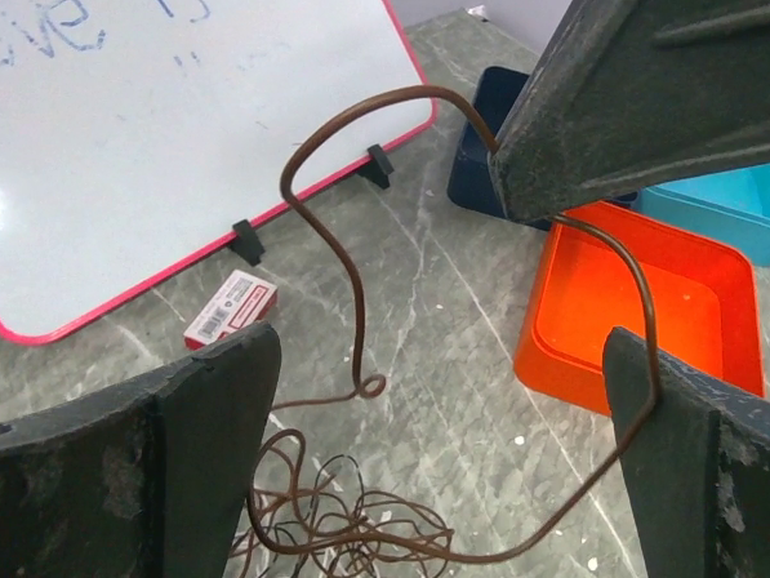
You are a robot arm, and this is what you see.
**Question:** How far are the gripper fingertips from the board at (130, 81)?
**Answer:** 39.2 centimetres

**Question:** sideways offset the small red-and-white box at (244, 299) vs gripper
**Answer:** left by 16.2 centimetres

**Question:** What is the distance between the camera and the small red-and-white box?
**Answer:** 42.6 centimetres

